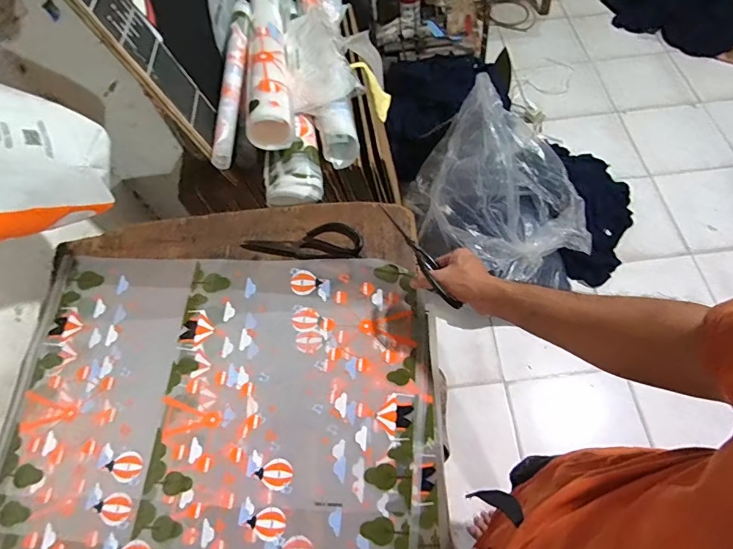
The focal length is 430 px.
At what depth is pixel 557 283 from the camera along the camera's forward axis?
1435 millimetres

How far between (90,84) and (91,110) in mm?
54

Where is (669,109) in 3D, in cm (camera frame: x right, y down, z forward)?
(144.6, -78.8, 195.4)

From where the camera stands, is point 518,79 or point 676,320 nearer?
point 676,320

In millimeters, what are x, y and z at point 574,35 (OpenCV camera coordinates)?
(1158, -1329, 2322)

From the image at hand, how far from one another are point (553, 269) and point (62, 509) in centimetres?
138.4

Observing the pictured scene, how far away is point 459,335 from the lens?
1472 millimetres

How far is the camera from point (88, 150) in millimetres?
616

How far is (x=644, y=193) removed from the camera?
65.30 inches

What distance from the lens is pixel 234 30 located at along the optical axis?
0.957 metres

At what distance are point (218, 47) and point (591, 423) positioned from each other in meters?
1.462

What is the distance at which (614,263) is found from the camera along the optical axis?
60.93 inches

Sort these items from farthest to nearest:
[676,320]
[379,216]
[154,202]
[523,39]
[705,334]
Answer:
[523,39], [154,202], [379,216], [676,320], [705,334]

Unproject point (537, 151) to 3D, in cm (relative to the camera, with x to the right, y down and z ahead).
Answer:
(62.0, -44.4, 152.2)

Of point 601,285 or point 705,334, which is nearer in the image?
point 705,334

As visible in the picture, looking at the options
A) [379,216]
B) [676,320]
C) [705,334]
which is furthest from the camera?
[379,216]

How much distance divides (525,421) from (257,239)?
108.6cm

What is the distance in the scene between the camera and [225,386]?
2.154 ft

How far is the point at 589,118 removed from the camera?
1.935 m

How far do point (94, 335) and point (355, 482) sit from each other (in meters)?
0.462

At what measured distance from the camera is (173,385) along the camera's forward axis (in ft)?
2.176

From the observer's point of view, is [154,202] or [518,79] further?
[518,79]

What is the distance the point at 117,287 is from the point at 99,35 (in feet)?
1.199
